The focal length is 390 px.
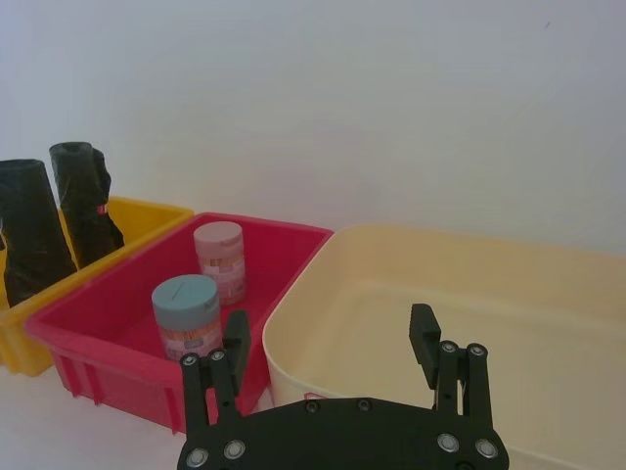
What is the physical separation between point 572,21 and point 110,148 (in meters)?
0.626

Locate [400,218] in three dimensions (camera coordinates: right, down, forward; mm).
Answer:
(111, -21, 497)

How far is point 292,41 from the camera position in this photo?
45.0 cm

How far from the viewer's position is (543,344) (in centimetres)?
36.0

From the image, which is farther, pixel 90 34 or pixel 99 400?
pixel 90 34

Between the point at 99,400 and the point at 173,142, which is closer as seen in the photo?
the point at 99,400

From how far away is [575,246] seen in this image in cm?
43.7

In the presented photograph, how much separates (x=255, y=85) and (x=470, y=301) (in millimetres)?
367

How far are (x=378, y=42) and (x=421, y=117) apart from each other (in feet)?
0.313

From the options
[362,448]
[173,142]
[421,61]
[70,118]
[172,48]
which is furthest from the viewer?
[70,118]

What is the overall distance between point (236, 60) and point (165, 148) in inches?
7.06

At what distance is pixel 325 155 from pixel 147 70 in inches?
11.03

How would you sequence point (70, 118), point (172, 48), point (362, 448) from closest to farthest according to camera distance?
point (362, 448) < point (172, 48) < point (70, 118)

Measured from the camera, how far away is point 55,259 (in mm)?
369

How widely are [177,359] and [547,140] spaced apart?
1.377 feet

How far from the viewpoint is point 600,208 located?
413 mm

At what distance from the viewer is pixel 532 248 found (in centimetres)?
38.7

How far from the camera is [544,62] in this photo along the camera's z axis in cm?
37.9

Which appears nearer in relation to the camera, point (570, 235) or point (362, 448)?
point (362, 448)

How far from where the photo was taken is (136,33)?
0.512 meters

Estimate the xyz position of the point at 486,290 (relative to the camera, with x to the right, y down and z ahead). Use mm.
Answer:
(186, 60, 415)

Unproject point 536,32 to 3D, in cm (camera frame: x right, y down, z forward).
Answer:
(21.6, -19.7, 37.0)

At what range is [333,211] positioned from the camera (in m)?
0.524
